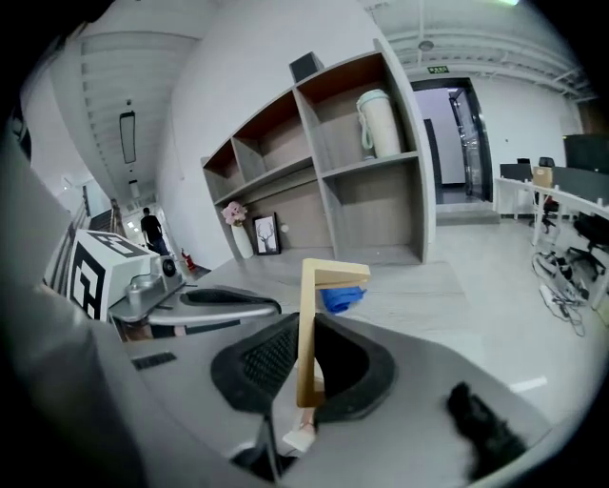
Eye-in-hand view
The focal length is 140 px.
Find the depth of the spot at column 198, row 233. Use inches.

57.8 inches or so.

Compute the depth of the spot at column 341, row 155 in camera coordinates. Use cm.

Its depth is about 42.6 centimetres.

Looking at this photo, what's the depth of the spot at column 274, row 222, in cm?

67.4 centimetres.

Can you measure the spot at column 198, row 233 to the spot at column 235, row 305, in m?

Around 1.856 metres.

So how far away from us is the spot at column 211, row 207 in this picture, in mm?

Close to 1025 millimetres.

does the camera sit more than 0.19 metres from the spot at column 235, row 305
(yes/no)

No.

